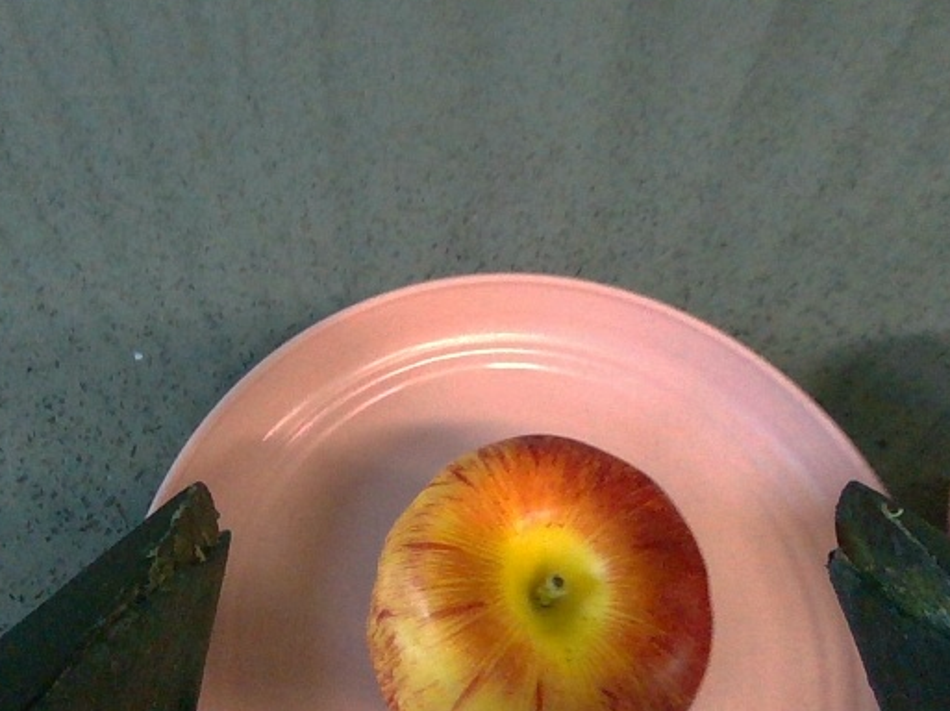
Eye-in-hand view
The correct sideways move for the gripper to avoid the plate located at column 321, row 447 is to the right.
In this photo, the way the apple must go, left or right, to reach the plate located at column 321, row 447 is left.
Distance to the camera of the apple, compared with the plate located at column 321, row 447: closer.
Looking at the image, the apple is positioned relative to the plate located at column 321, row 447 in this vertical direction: down.
